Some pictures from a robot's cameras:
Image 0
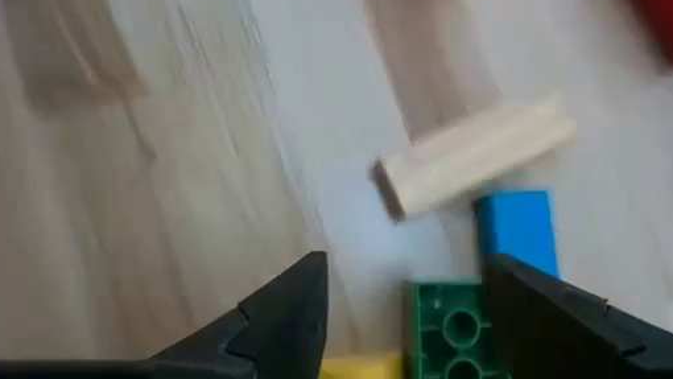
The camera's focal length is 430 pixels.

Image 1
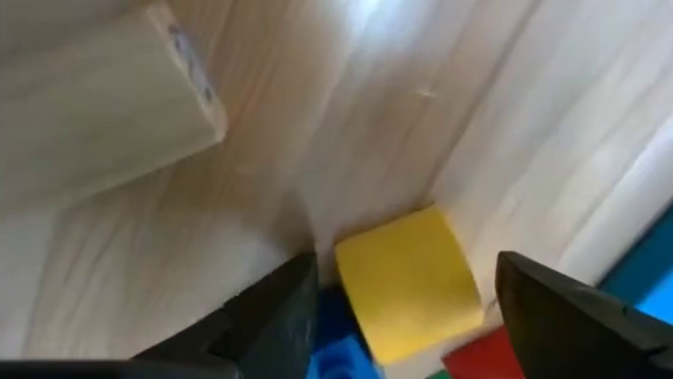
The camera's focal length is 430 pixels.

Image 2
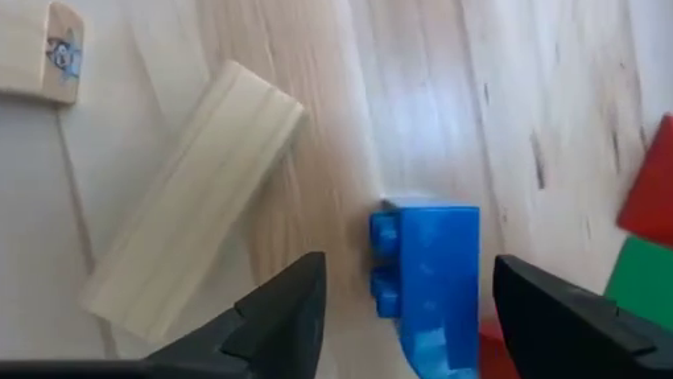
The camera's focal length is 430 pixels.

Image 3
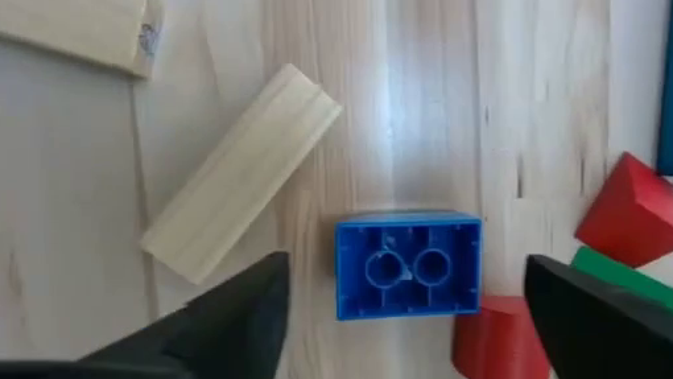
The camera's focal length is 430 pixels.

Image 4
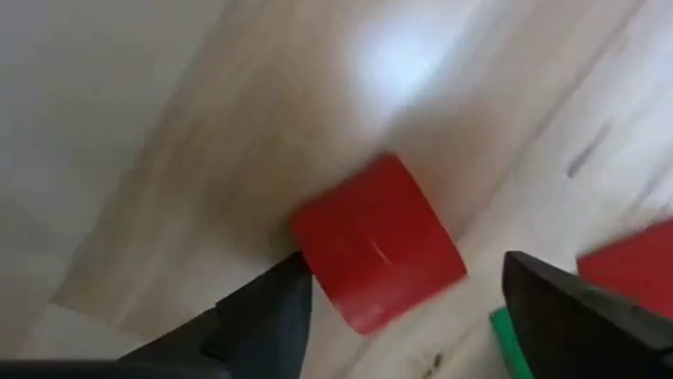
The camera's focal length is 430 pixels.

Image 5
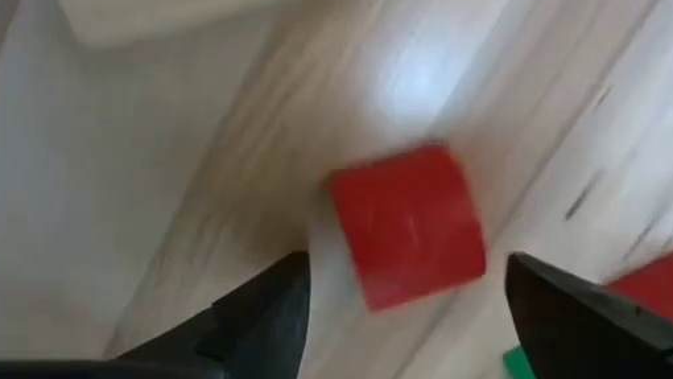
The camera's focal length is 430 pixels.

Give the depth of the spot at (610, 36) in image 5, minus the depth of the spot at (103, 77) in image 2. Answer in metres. -0.023 meters.
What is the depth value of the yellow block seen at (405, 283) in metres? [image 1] 0.099 meters.
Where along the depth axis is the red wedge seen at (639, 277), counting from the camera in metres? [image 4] 0.115 meters.
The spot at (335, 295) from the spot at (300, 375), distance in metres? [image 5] 0.028 meters.
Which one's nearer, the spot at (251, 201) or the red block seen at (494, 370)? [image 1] The spot at (251, 201).
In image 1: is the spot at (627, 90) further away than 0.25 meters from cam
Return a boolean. False
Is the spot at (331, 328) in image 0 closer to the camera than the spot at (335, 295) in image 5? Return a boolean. False
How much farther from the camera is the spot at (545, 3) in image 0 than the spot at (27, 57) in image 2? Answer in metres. 0.065 meters.
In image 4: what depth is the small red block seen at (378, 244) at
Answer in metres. 0.094 meters.
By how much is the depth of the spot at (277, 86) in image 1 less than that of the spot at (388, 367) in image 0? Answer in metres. 0.046 meters.
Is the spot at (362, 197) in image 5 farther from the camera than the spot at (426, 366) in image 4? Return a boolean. False
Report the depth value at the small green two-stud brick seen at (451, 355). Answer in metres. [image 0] 0.135 meters.
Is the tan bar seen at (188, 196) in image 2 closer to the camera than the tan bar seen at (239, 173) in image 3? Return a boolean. True
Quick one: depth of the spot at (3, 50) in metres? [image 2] 0.112 meters.
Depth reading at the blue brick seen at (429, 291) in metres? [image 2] 0.095 meters.
